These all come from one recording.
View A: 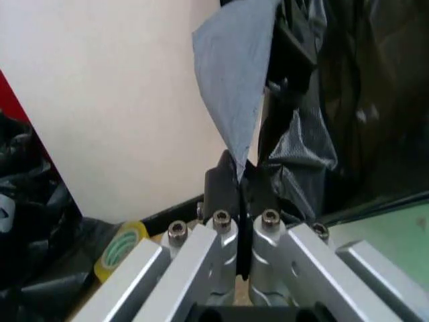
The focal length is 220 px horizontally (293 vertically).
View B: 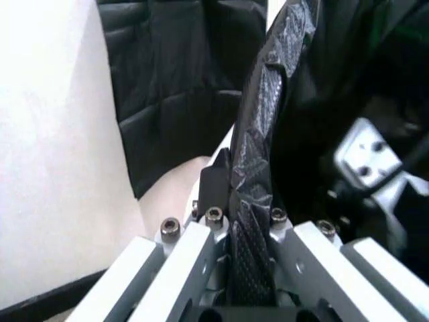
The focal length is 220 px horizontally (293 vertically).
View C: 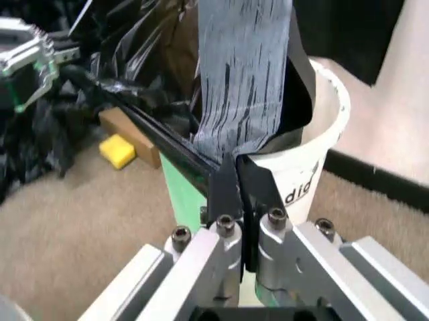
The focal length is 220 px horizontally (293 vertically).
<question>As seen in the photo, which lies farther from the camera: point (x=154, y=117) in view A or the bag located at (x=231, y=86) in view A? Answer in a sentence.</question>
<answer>Of the two, point (x=154, y=117) in view A and the bag located at (x=231, y=86) in view A, the farther is point (x=154, y=117) in view A.</answer>
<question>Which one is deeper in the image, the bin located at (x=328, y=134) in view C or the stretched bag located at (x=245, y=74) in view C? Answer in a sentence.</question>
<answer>Between the stretched bag located at (x=245, y=74) in view C and the bin located at (x=328, y=134) in view C, the more distant from the lens is the bin.</answer>
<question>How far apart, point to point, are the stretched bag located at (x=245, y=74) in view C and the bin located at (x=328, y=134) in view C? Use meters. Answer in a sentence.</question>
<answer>The distance from the stretched bag located at (x=245, y=74) in view C to the bin located at (x=328, y=134) in view C is 0.122 meters.</answer>
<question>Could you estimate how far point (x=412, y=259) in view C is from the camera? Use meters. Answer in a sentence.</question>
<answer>In camera coordinates, point (x=412, y=259) in view C has a depth of 0.414 meters.</answer>
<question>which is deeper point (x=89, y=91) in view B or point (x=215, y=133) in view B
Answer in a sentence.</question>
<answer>Of point (x=89, y=91) in view B and point (x=215, y=133) in view B, the one farther from the camera is point (x=215, y=133) in view B.</answer>
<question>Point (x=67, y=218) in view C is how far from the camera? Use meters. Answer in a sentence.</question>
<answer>From the look of it, point (x=67, y=218) in view C is 0.545 meters from the camera.</answer>
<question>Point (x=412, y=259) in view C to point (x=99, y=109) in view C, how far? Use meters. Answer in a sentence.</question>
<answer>The estimated distance from point (x=99, y=109) in view C to point (x=412, y=259) in view C is 0.894 meters.</answer>
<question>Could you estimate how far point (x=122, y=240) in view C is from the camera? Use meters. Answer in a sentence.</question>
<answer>The camera depth at point (x=122, y=240) in view C is 0.493 meters.</answer>
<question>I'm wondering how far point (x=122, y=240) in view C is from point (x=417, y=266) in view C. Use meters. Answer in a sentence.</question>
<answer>The actual distance between point (x=417, y=266) in view C and point (x=122, y=240) in view C is close to 0.589 meters.</answer>
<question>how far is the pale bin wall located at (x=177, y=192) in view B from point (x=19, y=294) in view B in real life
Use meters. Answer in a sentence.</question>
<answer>Going straight from point (x=19, y=294) in view B to the pale bin wall located at (x=177, y=192) in view B covers 0.347 meters.</answer>
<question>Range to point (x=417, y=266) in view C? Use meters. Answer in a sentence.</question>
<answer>Relative to the camera, point (x=417, y=266) in view C sits at a depth of 0.404 meters.</answer>
